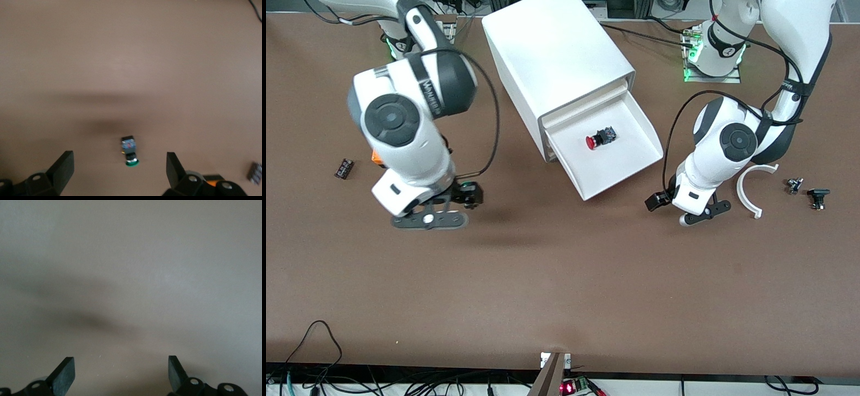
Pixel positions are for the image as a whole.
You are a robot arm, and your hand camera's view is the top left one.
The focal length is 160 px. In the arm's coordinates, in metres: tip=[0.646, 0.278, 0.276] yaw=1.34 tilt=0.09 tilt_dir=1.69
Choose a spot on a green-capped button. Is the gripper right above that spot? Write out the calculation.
Green-capped button: pixel (129, 153)
Where the gripper would land: (118, 111)
Gap right in the image ≈ 0.030 m
Gap up in the image ≈ -0.114 m
Image right, in the arm's axes = (cos(yaw), sin(yaw)) = (cos(1.34), sin(1.34)) = (0.229, 0.973)
Image up, in the arm's axes = (-sin(yaw), cos(yaw)) = (-0.973, 0.229)
Move = gap right * image right + gap up * image up = 0.030 * (0.229, 0.973) + (-0.114) * (-0.973, 0.229) = (0.118, 0.003) m
Goal = tip + move = (0.646, 0.278) + (0.118, 0.003) = (0.764, 0.281) m
Length of the move = sqrt(0.118^2 + 0.003^2) = 0.118 m
Lined up (within 0.02 m)? 0.118 >= 0.02, so no
